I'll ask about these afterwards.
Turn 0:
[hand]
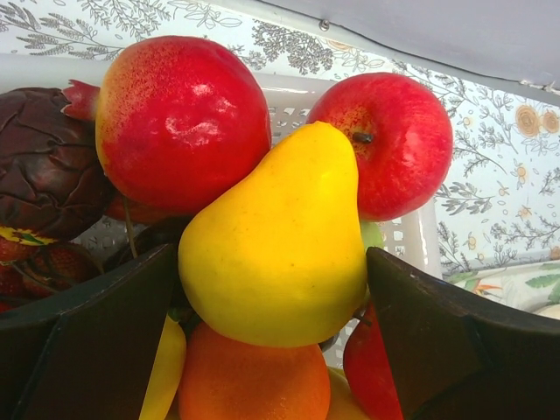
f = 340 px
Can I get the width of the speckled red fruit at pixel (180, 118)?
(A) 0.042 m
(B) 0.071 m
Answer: B
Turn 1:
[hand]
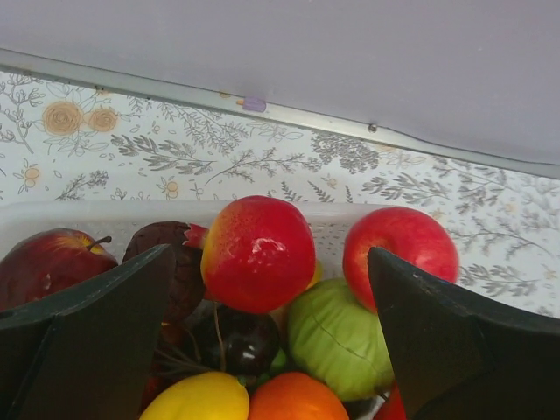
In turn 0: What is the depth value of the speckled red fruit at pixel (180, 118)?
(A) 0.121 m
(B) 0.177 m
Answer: A
